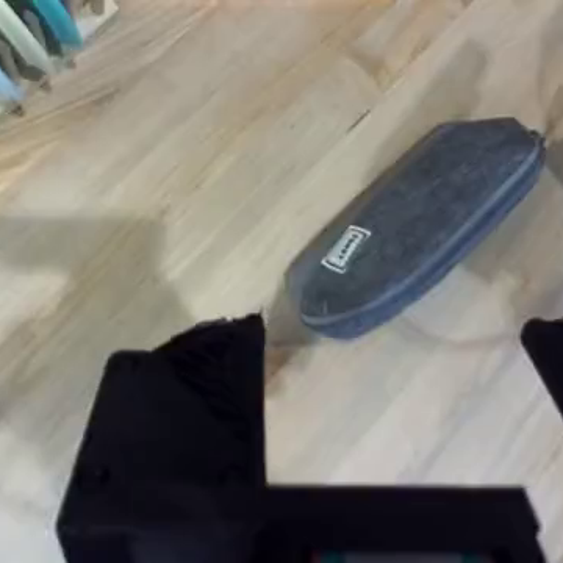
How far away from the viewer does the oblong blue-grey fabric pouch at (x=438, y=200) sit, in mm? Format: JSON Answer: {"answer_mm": 397}
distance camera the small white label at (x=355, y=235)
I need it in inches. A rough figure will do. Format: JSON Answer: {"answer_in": 16}
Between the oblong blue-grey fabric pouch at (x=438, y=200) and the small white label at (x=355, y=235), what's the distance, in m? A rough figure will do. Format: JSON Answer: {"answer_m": 0.06}
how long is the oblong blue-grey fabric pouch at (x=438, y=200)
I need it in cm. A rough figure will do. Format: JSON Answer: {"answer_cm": 22}
